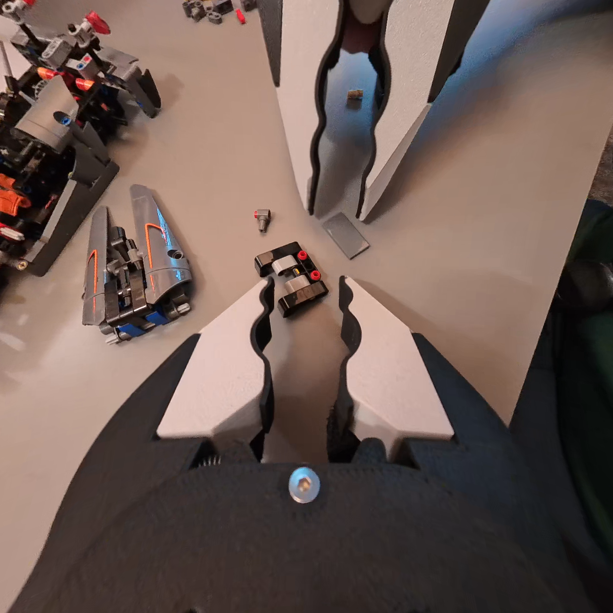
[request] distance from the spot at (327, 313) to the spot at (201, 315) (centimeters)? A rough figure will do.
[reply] about 8 cm
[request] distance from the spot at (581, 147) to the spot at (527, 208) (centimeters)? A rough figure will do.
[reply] about 6 cm
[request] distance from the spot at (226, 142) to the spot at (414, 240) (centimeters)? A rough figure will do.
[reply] about 16 cm
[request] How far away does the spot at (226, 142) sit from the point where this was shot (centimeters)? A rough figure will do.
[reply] about 20 cm
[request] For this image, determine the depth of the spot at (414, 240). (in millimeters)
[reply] about 168 mm
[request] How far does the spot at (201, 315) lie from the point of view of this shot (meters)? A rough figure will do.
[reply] about 0.17 m
